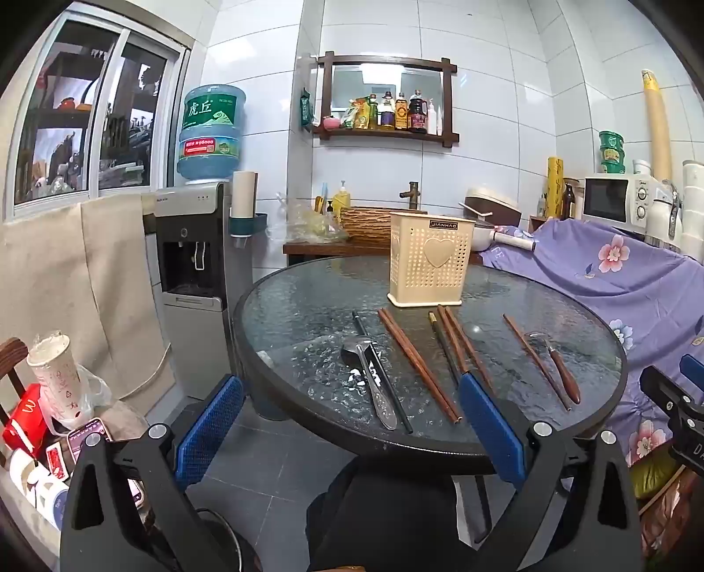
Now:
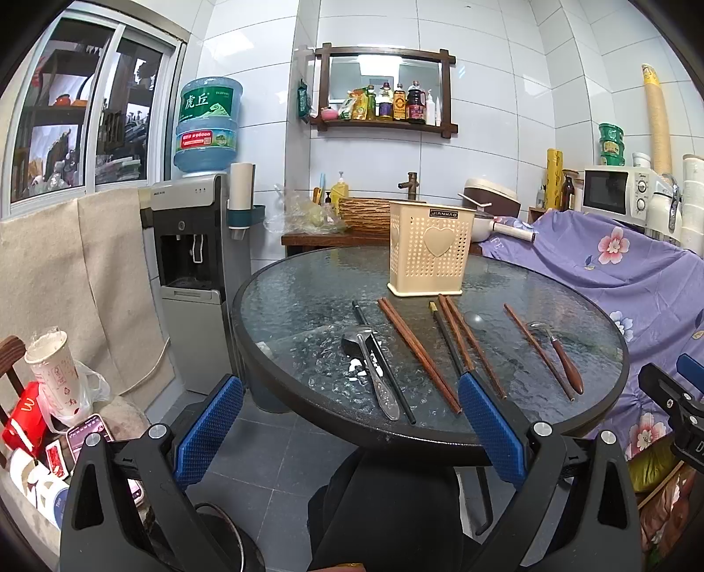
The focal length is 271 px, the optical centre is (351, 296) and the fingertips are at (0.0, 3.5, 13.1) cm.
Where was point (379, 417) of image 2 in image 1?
[377, 427]
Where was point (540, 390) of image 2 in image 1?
[537, 399]
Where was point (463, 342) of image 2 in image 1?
[461, 353]
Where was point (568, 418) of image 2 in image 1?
[565, 428]
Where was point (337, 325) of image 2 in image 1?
[337, 335]
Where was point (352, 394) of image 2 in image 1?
[350, 404]
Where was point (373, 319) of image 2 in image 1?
[373, 330]
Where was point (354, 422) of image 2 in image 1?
[352, 431]
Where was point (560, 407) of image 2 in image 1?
[557, 417]
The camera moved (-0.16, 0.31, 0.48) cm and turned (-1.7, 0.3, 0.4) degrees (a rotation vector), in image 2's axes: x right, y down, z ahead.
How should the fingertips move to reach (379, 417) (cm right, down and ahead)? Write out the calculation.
Match in image 1: (377, 427)
Lens distortion: small
Corrected for the turn = (377, 427) rotated by (1.7, -0.3, -0.4) degrees = (376, 417)
Disparity in x = 376 - 379 = -3 px, too small to triangulate
Depth by eye ~ 20.2 cm
Right of the camera ~ 2.3 cm
Down from the camera ~ 9.8 cm
Offset = (right, down, depth) - fingertips = (2.3, 9.8, 20.2) - (0.0, 3.5, 13.1) = (2.3, 6.3, 7.1) cm
Between the fingers? no
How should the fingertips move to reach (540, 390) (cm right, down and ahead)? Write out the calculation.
Match in image 1: (537, 399)
Lens distortion: too large to triangulate
Depth by eye ~ 22.0 cm
Right of the camera ~ 19.9 cm
Down from the camera ~ 9.9 cm
Offset = (right, down, depth) - fingertips = (19.9, 9.9, 22.0) - (0.0, 3.5, 13.1) = (19.9, 6.4, 8.9) cm
Between the fingers? no
